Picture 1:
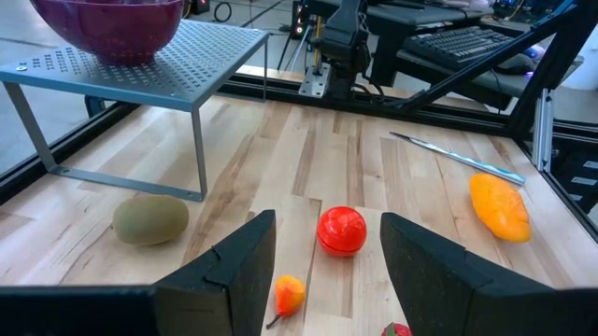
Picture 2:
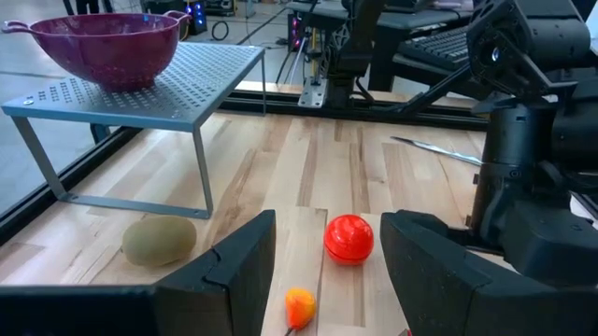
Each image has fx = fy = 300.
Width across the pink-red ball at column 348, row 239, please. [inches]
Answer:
2.1 in
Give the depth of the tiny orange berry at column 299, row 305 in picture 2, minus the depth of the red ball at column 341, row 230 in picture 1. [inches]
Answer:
-1.9 in
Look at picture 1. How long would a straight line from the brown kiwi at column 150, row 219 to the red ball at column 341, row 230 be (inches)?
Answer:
7.5 in
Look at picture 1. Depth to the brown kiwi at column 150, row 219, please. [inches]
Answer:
11.6 in
